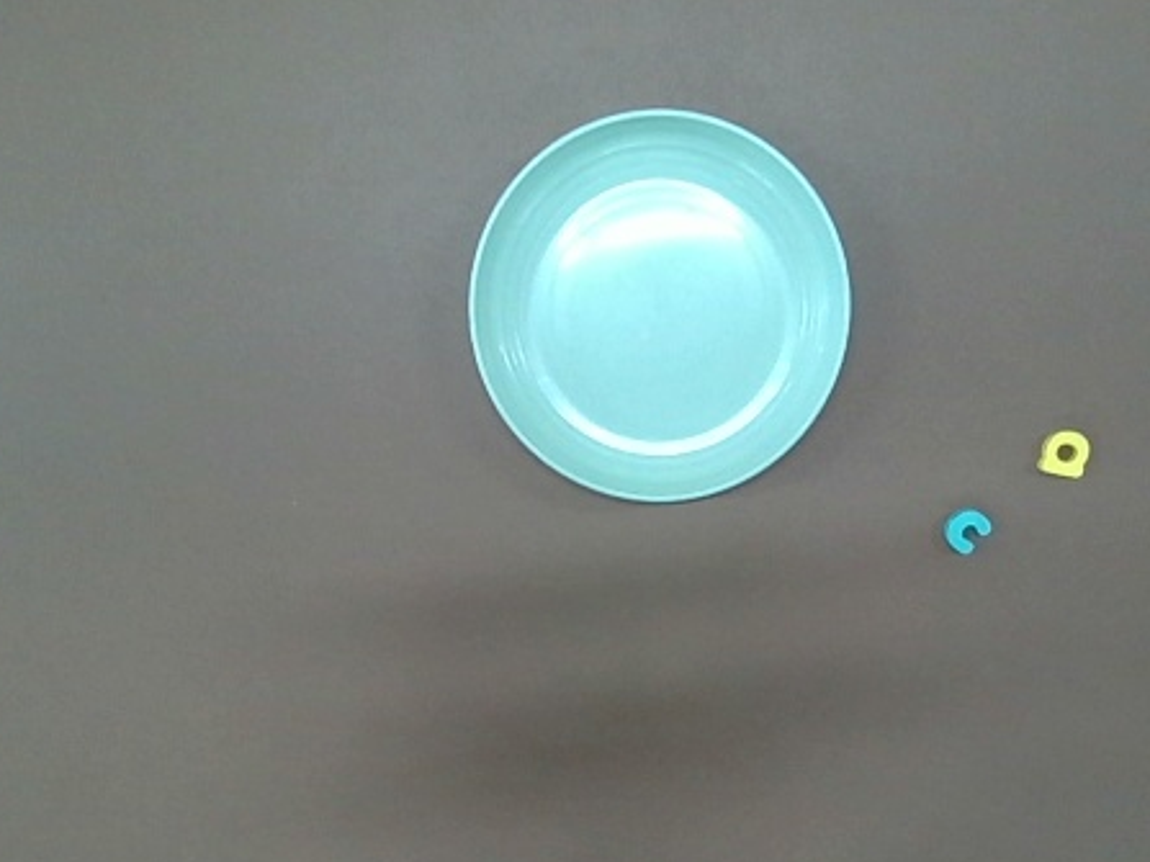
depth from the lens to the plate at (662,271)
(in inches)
The depth is 20.8 in.
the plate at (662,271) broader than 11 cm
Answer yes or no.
Yes
